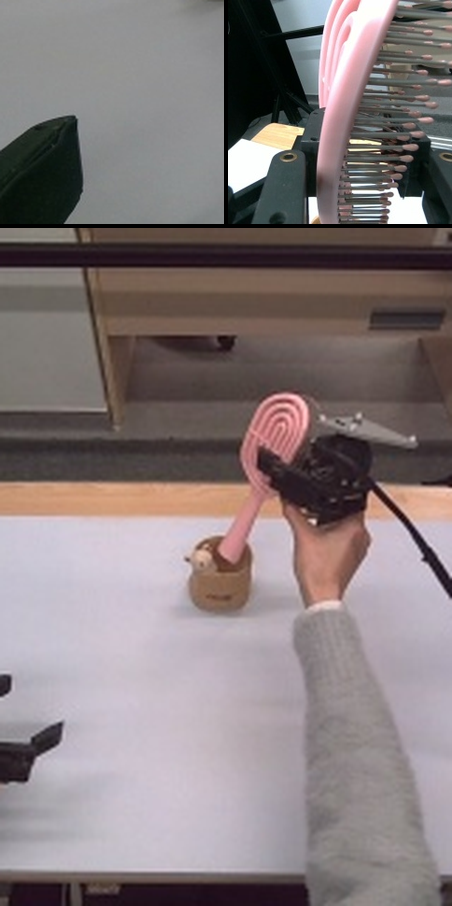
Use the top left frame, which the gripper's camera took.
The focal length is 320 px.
Input: i need the depth for pixel (x=19, y=49)
Tell me briefly.
Output: Maybe 0.26 metres.
Input: Give me the direct distance from pixel (x=19, y=49) to pixel (x=163, y=183). Tell me briefly.
Output: Close to 0.16 metres.
Input: Which is the more faraway one, pixel (x=163, y=183) or pixel (x=196, y=112)? Tell me briefly.
Output: I'd go with pixel (x=196, y=112).
Input: How far is pixel (x=180, y=67) to pixel (x=159, y=199)? Tell me briefly.
Output: It comes to 0.11 metres.
Input: Is pixel (x=159, y=199) further away from the camera than pixel (x=180, y=67)? Write 1 for yes and 0 for no.
Output: 0
Input: How long would a straight line from pixel (x=168, y=168) to pixel (x=83, y=109) be? Tell me briefly.
Output: roughly 0.07 metres
Input: Report the depth value at pixel (x=168, y=168). Tell me briefly.
Output: That's 0.17 metres.
